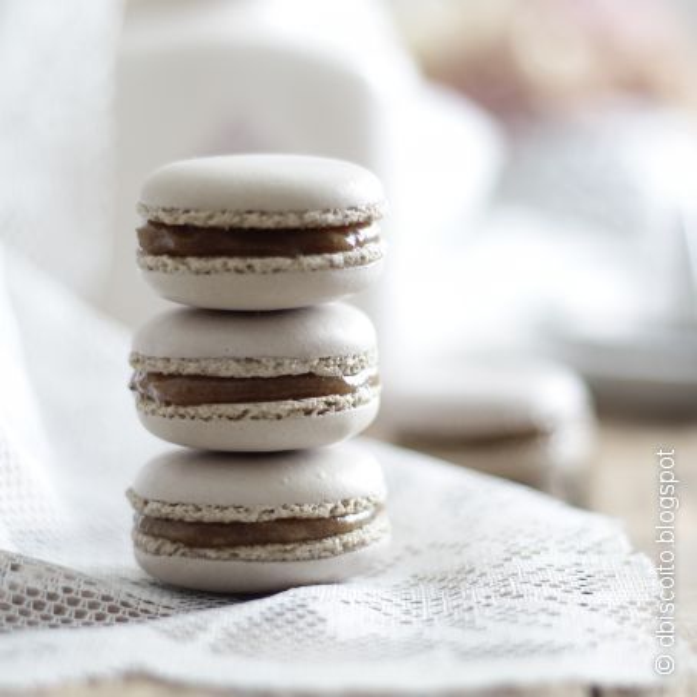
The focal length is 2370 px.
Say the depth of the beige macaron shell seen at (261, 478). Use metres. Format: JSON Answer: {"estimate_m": 0.435}
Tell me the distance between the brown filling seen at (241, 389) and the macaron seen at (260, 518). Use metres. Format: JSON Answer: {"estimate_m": 0.024}
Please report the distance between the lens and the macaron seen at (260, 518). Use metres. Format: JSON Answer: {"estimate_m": 0.433}
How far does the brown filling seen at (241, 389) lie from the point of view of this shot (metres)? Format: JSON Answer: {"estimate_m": 0.429}
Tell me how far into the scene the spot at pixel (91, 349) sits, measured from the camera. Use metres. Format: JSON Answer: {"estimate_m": 0.567}
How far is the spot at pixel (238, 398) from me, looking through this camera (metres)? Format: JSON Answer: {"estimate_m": 0.429}
